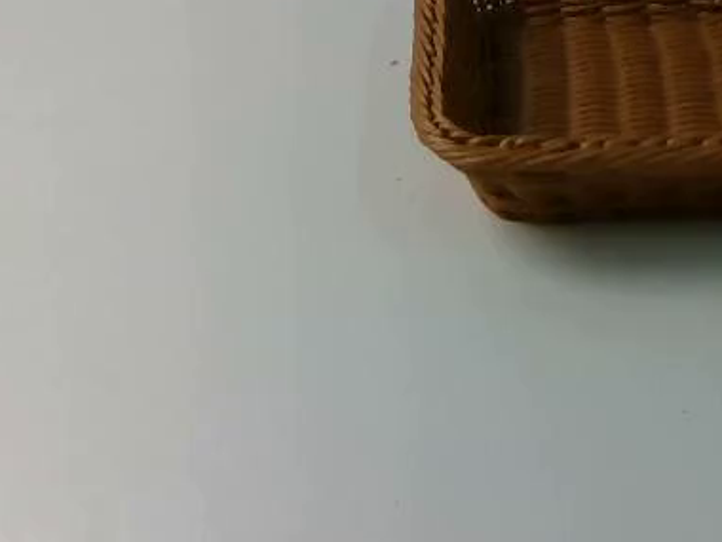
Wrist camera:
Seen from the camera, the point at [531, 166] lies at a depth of 19.5 inches.
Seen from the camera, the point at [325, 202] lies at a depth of 23.1 inches.
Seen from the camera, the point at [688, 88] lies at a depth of 24.0 inches.
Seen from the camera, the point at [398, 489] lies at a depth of 18.4 inches.
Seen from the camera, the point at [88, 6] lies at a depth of 28.5 inches.
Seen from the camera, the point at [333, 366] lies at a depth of 20.2 inches.
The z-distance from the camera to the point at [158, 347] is 21.0 inches.
